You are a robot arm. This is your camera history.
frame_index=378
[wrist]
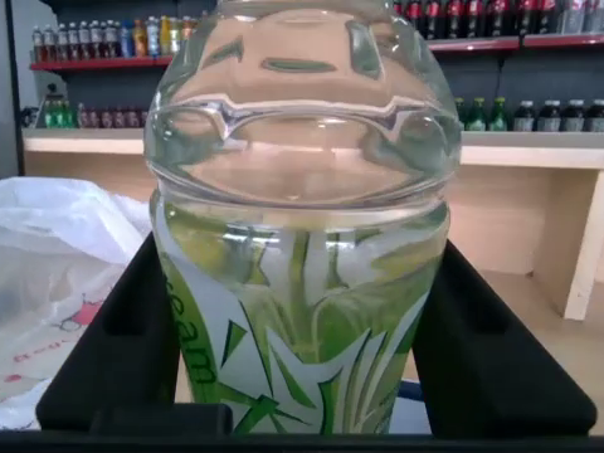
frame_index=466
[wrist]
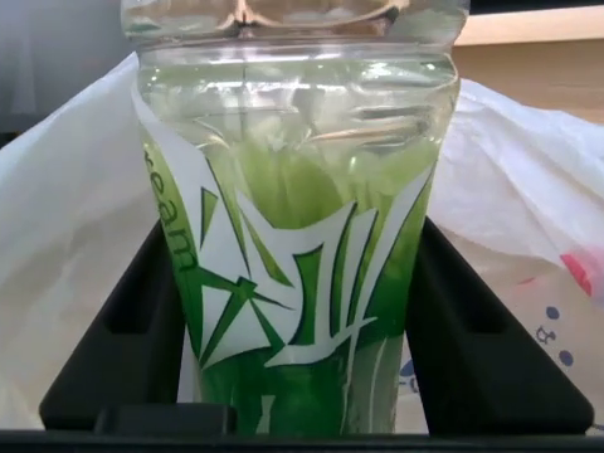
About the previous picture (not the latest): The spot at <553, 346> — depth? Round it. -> around 0.4 meters
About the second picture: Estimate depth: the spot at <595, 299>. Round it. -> around 0.2 meters
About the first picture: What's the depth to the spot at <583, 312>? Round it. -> around 0.4 meters
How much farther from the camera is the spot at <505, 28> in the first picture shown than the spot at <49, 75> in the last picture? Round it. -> 1.2 meters
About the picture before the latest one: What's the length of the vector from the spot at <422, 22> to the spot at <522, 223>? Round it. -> around 1.4 meters
